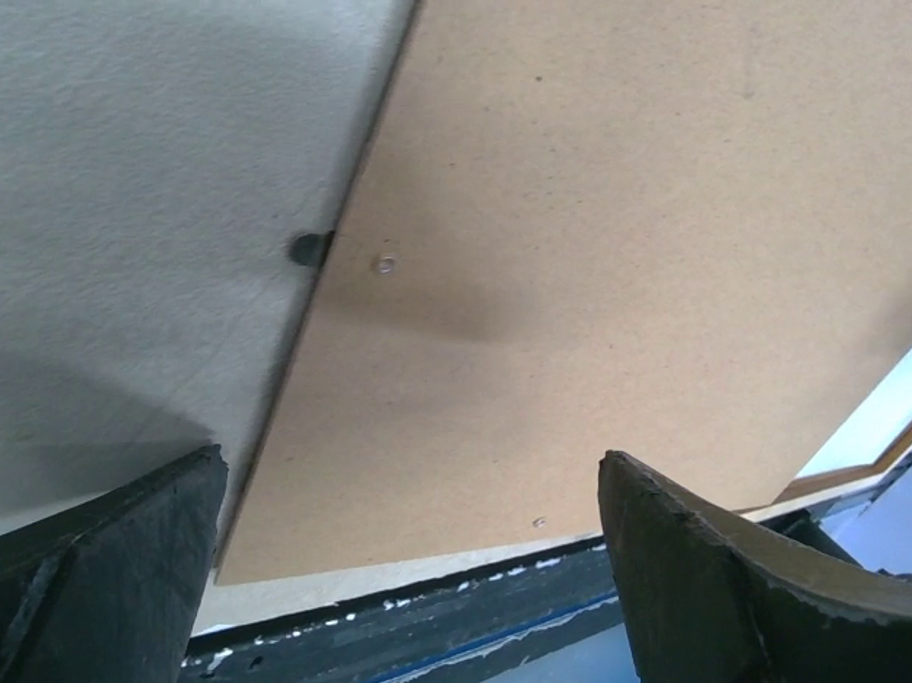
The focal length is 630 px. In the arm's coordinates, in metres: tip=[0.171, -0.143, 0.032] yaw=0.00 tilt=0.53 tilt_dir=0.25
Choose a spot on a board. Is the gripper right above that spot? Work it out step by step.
Board: pixel (690, 193)
Spot straight below the gripper: (379, 413)
Error right in the picture ≈ 0.091 m
Error up in the picture ≈ 0.041 m
Picture right, in the arm's axes = (cos(yaw), sin(yaw)) = (cos(0.00), sin(0.00)) = (1.000, 0.000)
Picture up, in the arm's axes = (-sin(yaw), cos(yaw)) = (0.000, 1.000)
Move = error right × picture right + error up × picture up = 0.091 × (1.000, 0.000) + 0.041 × (0.000, 1.000) = (0.091, 0.041) m
Goal = tip + move = (0.171, -0.143) + (0.091, 0.041) = (0.262, -0.102) m
Length of the move = √(0.091² + 0.041²) = 0.100 m
Lined up (within 0.02 m)? 0.100 ≥ 0.02, so no
